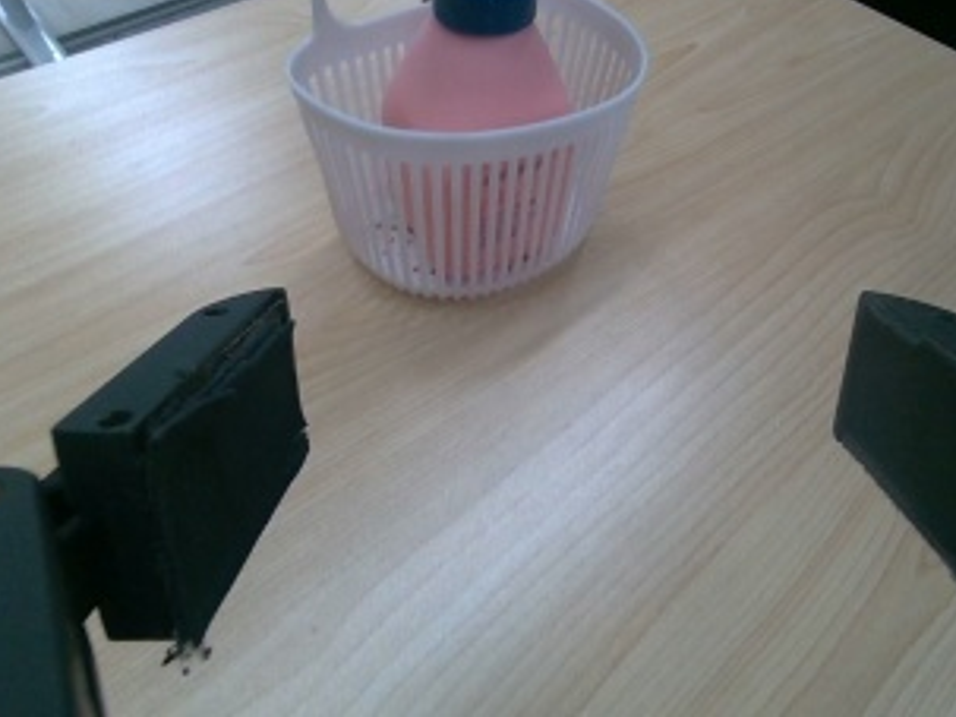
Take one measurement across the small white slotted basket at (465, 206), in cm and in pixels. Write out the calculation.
Real size ≈ 12.2 cm
Edge pixels: (305, 120), (616, 151)
Size in pixels = √((616 − 305)² + (151 − 120)²) = 313 px
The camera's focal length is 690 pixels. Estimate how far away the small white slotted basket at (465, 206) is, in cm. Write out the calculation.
Depth = focal length × real size ÷ size in pixels = 690 × 12.2 ÷ 313 = 26.9 cm
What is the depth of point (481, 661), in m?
0.23
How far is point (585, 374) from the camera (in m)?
0.30
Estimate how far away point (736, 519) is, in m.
0.26
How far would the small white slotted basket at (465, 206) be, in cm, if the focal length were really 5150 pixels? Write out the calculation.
Depth = focal length × real size ÷ size in pixels = 5150 × 12.2 ÷ 313 = 200.7 cm
